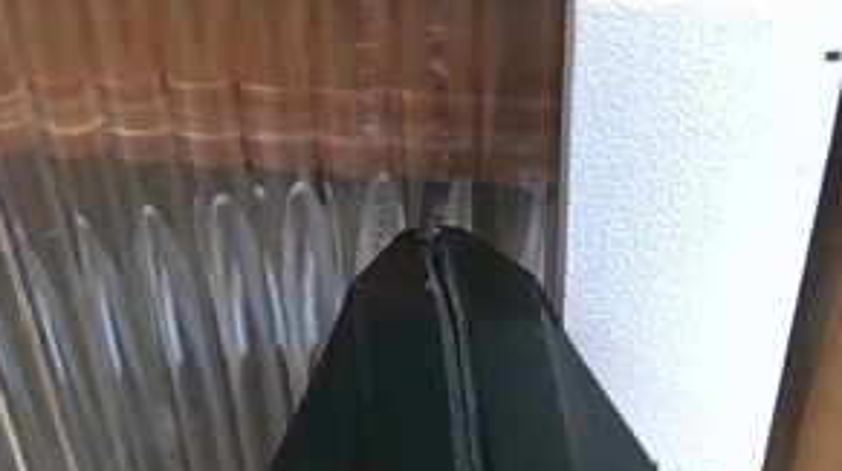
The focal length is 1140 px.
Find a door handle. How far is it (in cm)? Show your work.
Pixel: (701, 192)
Opposite edges: (562, 204), (816, 210)
Size in the image = sqrt((816 - 562)^2 + (210 - 204)^2) = 254 px
Physical size ≈ 1.9 cm
Depth = focal length * physical size / size in the image = 1140 * 1.9 / 254 = 8.5 cm
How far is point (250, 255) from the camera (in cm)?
11.1
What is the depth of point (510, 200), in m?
0.104
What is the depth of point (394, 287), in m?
0.090
